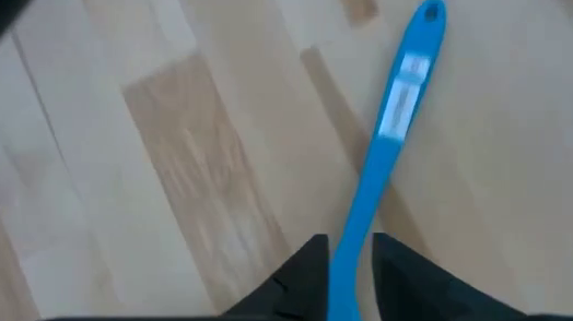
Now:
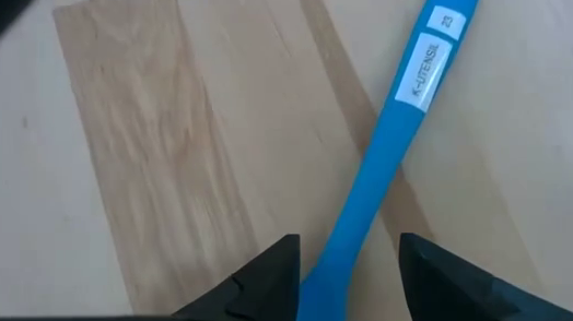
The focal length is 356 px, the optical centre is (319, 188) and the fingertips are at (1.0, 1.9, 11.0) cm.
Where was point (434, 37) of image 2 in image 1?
[405, 83]
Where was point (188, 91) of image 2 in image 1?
[227, 140]
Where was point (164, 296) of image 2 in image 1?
[230, 288]
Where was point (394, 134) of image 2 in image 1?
[380, 161]
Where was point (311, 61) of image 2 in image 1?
[314, 106]
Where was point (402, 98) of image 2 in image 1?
[384, 132]
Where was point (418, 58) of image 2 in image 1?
[393, 100]
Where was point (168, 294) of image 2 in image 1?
[232, 286]
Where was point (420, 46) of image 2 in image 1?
[394, 91]
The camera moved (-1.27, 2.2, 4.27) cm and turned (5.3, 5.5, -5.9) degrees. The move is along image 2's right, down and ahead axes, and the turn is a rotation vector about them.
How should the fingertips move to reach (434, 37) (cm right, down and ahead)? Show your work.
Match in image 1: (405, 83)
Lens distortion: small
With the camera's turn undone = (405, 83) rotated by (-5.3, -5.5, 5.9) degrees = (376, 127)
Shift in y = 127 − 37 = 90 px
Pixels from centre = 127 − 188 = -61 px
Depth = (focal length × move down − pixels from centre × move ahead) ÷ shift = (356 × 2.2 − (-61) × 4.27) ÷ 90 = (783.2 − (-260.47)) ÷ 90 = 1043.67 ÷ 90 = 11.6 cm
Right of the camera = (x − centre x) × depth ÷ focal length = (434 − 319) × 11.6 ÷ 356 = 3.7 cm
Down from the camera = (y − centre y) × depth ÷ focal length = (37 − 188) × 11.6 ÷ 356 = -4.9 cm
From the fingertips = (right, down, depth) − fingertips = (3.7, -4.9, 11.6) − (1.0, 1.9, 11.0) = (2.7, -6.8, 0.6) cm
Would the fingertips close on that exact spot? no
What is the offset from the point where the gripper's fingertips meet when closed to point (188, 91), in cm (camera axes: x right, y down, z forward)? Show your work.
Match in image 1: (227, 140)
Lens distortion: small
With the camera's turn undone = (227, 140) rotated by (-5.3, -5.5, 5.9) degrees = (195, 161)
Shift in y = 161 − 91 = 70 px
Pixels from centre = 161 − 188 = -27 px
Depth = (focal length × move down − pixels from centre × move ahead) ÷ shift = (356 × 2.2 − (-27) × 4.27) ÷ 70 = (783.2 − (-115.29)) ÷ 70 = 898.49 ÷ 70 = 12.8 cm
Right of the camera = (x − centre x) × depth ÷ focal length = (188 − 319) × 12.8 ÷ 356 = -4.7 cm
Down from the camera = (y − centre y) × depth ÷ focal length = (91 − 188) × 12.8 ÷ 356 = -3.5 cm
From the fingertips = (right, down, depth) − fingertips = (-4.7, -3.5, 12.8) − (1.0, 1.9, 11.0) = (-5.7, -5.4, 1.8) cm
Would the fingertips close on that exact spot? no
